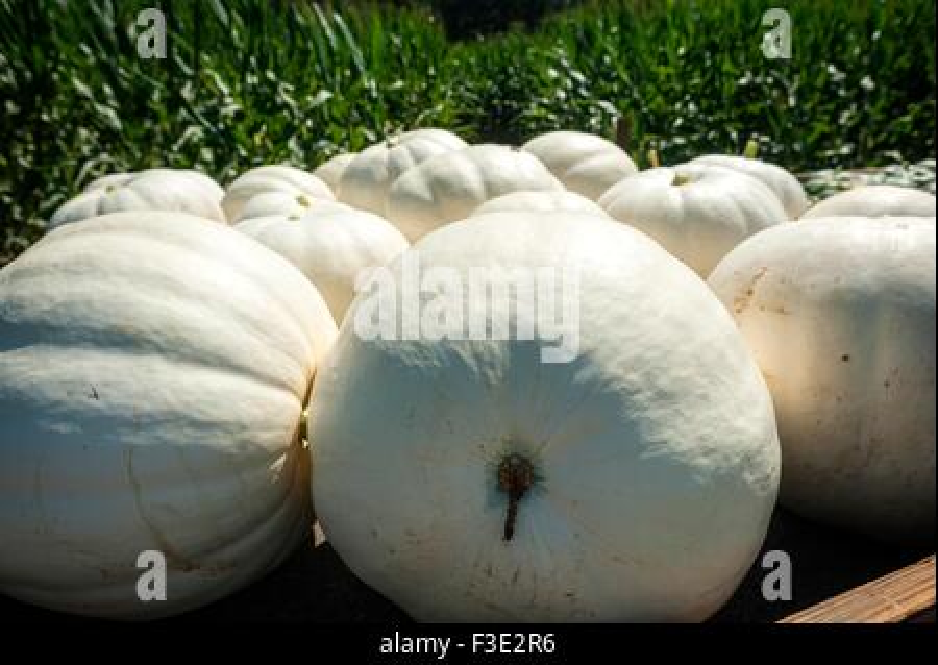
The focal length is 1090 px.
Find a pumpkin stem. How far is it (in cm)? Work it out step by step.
Pixel: (513, 486)
Edge pixels: (509, 538), (517, 455)
Size in the image = sqrt((517 - 509)^2 + (538 - 455)^2) = 83 px
Actual size ≈ 5.9 cm
Depth = focal length * actual size / size in the image = 1090 * 5.9 / 83 = 77.5 cm
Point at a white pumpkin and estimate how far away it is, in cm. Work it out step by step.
Pixel: (549, 438)
Edge pixels: (311, 447), (774, 430)
Size in the image = sqrt((774 - 311)^2 + (447 - 430)^2) = 463 px
Actual size ≈ 32.8 cm
Depth = focal length * actual size / size in the image = 1090 * 32.8 / 463 = 77.2 cm
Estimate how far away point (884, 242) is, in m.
0.857
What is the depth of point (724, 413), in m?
0.775
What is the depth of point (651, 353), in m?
0.769
